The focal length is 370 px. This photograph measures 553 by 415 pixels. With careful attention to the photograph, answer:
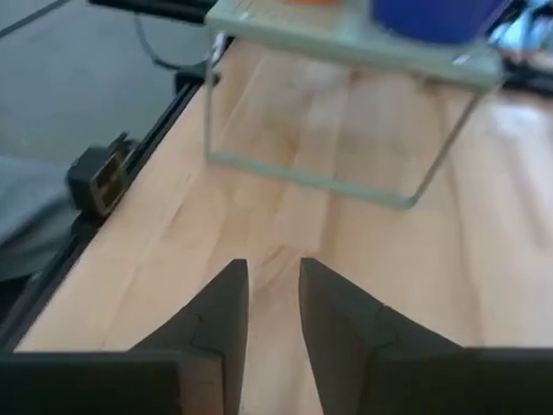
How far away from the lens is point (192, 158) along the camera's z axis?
411 millimetres

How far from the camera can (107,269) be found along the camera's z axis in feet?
0.99

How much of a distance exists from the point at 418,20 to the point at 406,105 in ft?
0.86

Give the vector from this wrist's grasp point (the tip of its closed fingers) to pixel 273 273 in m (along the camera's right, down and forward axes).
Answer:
(-0.003, 0.038, 0.218)

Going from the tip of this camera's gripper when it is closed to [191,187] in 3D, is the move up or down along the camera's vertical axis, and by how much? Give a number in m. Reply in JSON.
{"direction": "up", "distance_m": 0.040}

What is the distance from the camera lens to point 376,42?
1.002ft

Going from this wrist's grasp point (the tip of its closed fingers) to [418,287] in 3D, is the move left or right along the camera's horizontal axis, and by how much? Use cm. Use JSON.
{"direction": "right", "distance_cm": 12.5}

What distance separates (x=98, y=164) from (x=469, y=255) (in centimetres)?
35.4

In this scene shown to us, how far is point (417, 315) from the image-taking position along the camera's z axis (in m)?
0.32

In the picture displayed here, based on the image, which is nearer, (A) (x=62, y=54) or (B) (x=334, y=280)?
(B) (x=334, y=280)

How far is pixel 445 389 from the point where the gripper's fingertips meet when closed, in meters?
0.07

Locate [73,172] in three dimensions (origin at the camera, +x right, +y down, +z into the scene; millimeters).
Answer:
(-171, -30, 299)

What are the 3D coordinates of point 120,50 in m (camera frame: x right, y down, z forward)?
(-0.988, -0.995, 2.279)

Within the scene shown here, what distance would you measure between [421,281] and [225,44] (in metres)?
0.46

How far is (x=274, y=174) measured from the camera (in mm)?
410

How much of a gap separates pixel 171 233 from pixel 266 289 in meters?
0.10

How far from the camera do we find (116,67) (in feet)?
7.01

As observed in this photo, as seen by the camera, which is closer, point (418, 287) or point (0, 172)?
point (418, 287)

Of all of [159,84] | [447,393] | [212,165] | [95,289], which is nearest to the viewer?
[447,393]

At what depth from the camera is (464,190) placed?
1.448 feet

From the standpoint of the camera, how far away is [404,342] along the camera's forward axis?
63mm

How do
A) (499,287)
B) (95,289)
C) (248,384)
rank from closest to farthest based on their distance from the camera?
(248,384)
(95,289)
(499,287)

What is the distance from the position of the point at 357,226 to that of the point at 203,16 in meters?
0.49

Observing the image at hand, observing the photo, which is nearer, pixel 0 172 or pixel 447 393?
pixel 447 393

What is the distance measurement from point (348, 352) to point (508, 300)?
1.109 ft

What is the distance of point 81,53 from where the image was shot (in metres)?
2.20

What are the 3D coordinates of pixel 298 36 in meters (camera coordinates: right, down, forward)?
(0.017, -0.136, 0.300)
